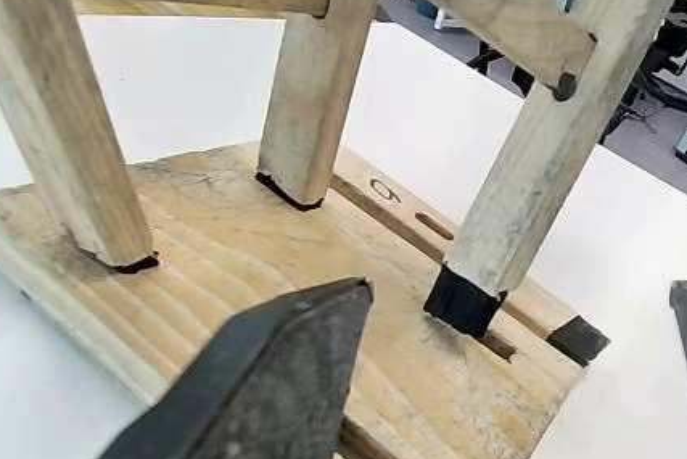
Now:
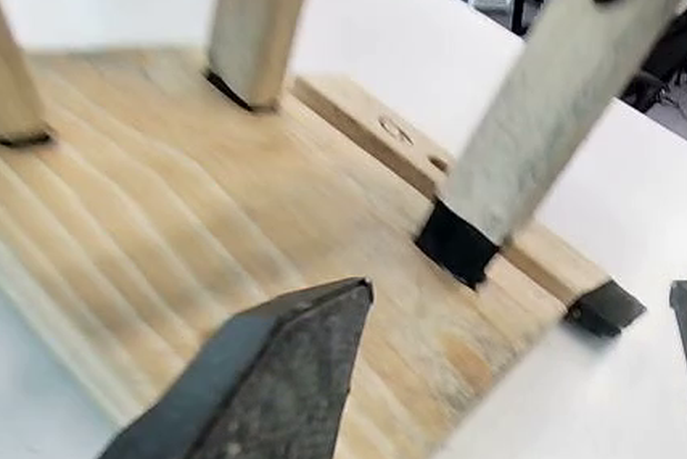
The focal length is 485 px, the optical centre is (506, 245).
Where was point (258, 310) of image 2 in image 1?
on the gripper
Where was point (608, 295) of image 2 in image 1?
[575, 330]
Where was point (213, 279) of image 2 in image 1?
hidden
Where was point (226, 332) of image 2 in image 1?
on the gripper
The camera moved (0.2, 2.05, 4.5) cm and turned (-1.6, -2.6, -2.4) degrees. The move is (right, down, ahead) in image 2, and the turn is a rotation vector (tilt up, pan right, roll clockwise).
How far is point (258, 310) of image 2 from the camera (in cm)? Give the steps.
Match in image 1: it moves with the camera, so can't triangulate
Depth by eye ≈ 7.2 cm
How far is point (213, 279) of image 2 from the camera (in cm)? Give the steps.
Match in image 1: hidden, so can't triangulate
Depth by eye ≈ 14.6 cm
